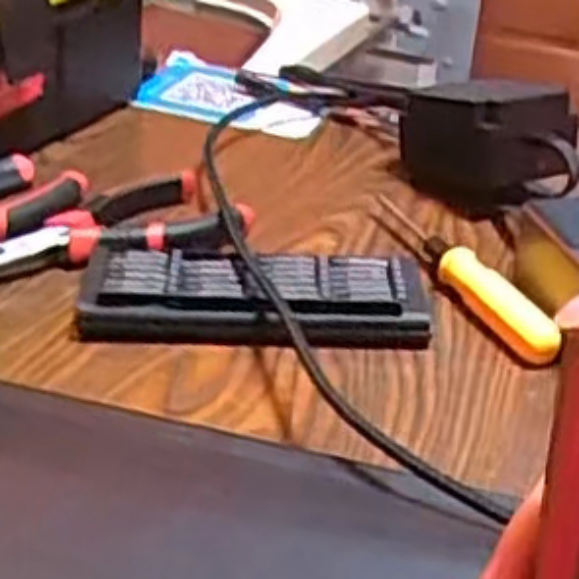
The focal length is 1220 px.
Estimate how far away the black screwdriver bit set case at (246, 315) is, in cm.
56.6
